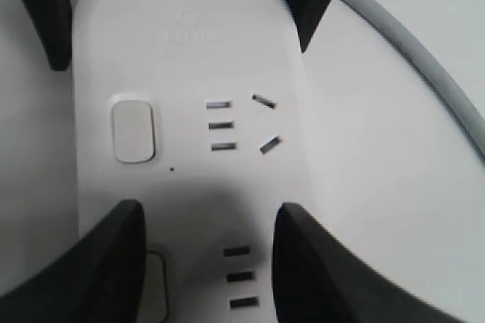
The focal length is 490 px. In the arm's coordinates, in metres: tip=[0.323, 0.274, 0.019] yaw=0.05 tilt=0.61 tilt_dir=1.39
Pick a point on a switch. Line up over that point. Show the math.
Switch: at (132, 115)
Going straight down, the gripper lands at: (202, 262)
Offset right in the picture ≈ -0.020 m
Offset up in the picture ≈ 0.039 m
Picture right, in the arm's axes = (cos(yaw), sin(yaw)) = (cos(0.05), sin(0.05)) = (0.999, 0.050)
Picture up, in the arm's axes = (-sin(yaw), cos(yaw)) = (-0.050, 0.999)
Move = offset right × picture right + offset up × picture up = -0.020 × (0.999, 0.050) + 0.039 × (-0.050, 0.999) = (-0.022, 0.038) m
Goal = tip + move = (0.323, 0.274) + (-0.022, 0.038) = (0.301, 0.312) m
Distance to move = √((-0.022)² + 0.038²) = 0.044 m
Lined up to begin with (within 0.02 m)? 0.044 ≥ 0.02, so no
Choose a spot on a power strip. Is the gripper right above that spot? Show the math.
Power strip: at (189, 77)
Going straight down, the gripper lands at: (202, 262)
Offset right in the picture ≈ -0.004 m
Offset up in the picture ≈ 0.051 m
Picture right, in the arm's axes = (cos(yaw), sin(yaw)) = (cos(0.05), sin(0.05)) = (0.999, 0.050)
Picture up, in the arm's axes = (-sin(yaw), cos(yaw)) = (-0.050, 0.999)
Move = offset right × picture right + offset up × picture up = -0.004 × (0.999, 0.050) + 0.051 × (-0.050, 0.999) = (-0.007, 0.051) m
Goal = tip + move = (0.323, 0.274) + (-0.007, 0.051) = (0.316, 0.325) m
Distance to move = √((-0.007)² + 0.051²) = 0.051 m
Lined up (within 0.02 m)? 0.051 ≥ 0.02, so no
